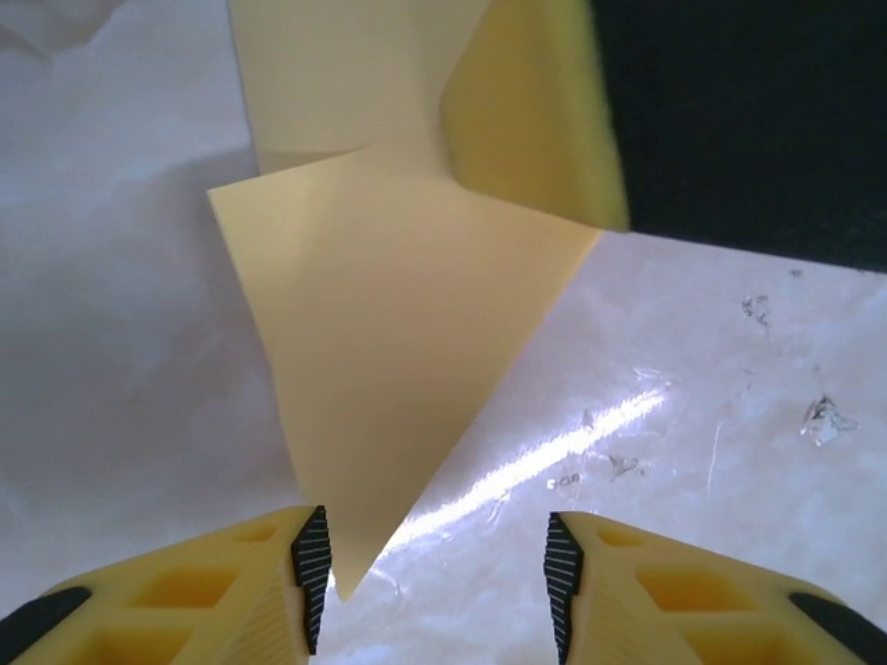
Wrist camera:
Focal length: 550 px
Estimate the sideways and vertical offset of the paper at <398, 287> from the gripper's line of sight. Left 1.0 cm / up 2.6 cm
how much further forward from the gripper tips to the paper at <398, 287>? Approximately 5.1 cm
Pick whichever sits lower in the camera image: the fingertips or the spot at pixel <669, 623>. The spot at pixel <669, 623>
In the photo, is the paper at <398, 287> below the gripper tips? No
